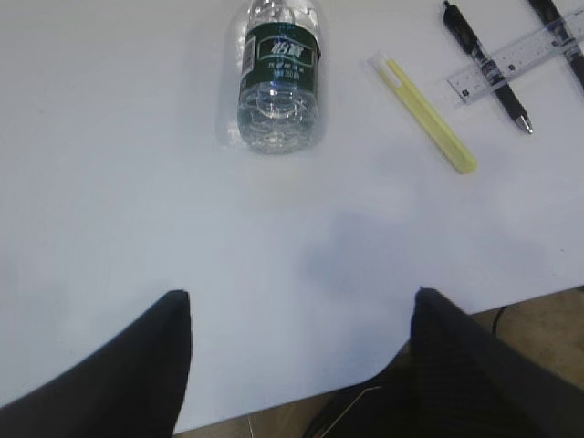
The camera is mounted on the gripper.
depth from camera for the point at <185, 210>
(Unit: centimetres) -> 35 cm
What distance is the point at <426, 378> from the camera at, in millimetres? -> 108 mm
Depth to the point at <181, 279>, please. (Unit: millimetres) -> 327 mm
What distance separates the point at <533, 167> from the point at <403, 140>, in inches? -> 4 in
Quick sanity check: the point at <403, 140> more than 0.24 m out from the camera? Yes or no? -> Yes
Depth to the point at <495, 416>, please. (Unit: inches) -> 3 in
